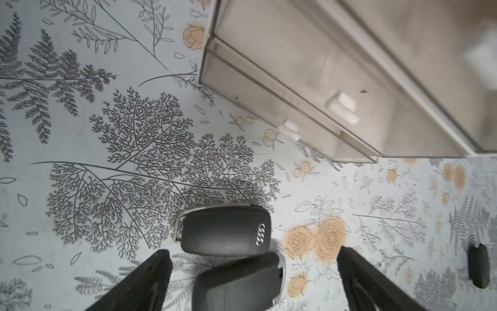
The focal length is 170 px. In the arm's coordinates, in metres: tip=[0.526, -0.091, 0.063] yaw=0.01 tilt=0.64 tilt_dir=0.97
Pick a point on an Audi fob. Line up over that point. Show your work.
Audi fob: at (223, 230)
Going straight down, the gripper lands at: (234, 234)
Offset right in the picture ≈ -0.008 m
Offset up in the picture ≈ 0.003 m
Picture right, in the arm's axes = (cos(yaw), sin(yaw)) = (cos(0.01), sin(0.01)) = (1.000, 0.010)
Picture up, in the arm's axes = (-sin(yaw), cos(yaw)) = (-0.010, 1.000)
Move = offset right · picture right + offset up · picture up = -0.008 · (1.000, 0.010) + 0.003 · (-0.010, 1.000) = (-0.008, 0.003) m
Goal = tip + move = (0.526, -0.091) + (-0.008, 0.003) = (0.518, -0.088) m
Length of the move = √((-0.008)² + 0.003²) = 0.009 m
Lined up to begin with (within 0.02 m)? 0.009 < 0.02, so yes
